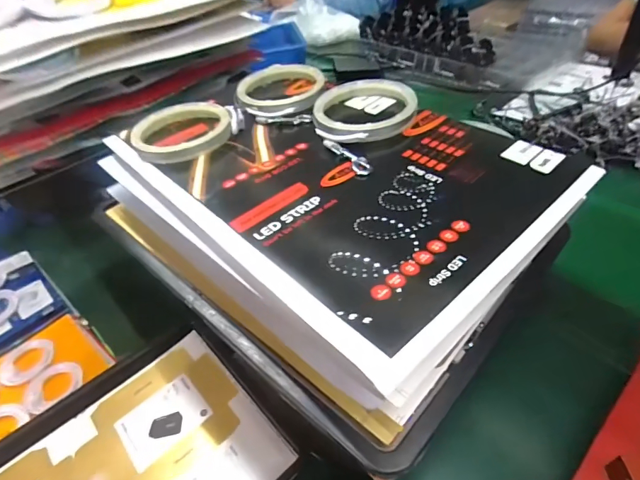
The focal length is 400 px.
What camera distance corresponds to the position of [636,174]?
66.7cm

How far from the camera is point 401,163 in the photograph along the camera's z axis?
1.383 feet

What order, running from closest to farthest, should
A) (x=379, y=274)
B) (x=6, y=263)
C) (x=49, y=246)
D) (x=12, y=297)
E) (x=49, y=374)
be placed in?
(x=379, y=274) < (x=49, y=374) < (x=12, y=297) < (x=6, y=263) < (x=49, y=246)

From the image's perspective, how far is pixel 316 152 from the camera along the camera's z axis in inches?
18.22

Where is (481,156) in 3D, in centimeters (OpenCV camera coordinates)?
(16.5, -8.6, 41.2)

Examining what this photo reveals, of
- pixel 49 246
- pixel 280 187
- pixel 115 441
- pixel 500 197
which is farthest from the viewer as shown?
pixel 49 246

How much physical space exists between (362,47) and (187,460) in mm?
1067

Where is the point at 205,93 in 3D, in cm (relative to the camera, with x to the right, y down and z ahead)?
(-24.1, -30.8, 83.7)

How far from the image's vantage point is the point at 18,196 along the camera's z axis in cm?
175.8

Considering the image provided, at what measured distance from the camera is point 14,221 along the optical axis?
5.780ft

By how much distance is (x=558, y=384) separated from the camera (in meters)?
0.391

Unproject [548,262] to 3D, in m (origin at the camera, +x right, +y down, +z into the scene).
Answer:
(0.236, 0.023, 0.418)

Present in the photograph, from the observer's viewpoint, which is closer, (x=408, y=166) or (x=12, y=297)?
(x=408, y=166)

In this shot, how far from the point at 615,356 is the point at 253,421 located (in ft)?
1.619

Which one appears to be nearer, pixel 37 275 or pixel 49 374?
pixel 49 374

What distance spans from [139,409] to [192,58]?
2.122 ft

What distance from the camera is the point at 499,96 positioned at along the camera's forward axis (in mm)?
836

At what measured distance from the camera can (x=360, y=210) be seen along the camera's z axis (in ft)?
1.224

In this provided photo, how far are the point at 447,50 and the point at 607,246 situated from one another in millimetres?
580

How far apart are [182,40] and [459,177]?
601 mm

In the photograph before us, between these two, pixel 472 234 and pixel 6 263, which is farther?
pixel 6 263

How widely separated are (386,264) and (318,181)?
13.6cm

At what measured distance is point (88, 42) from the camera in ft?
2.079
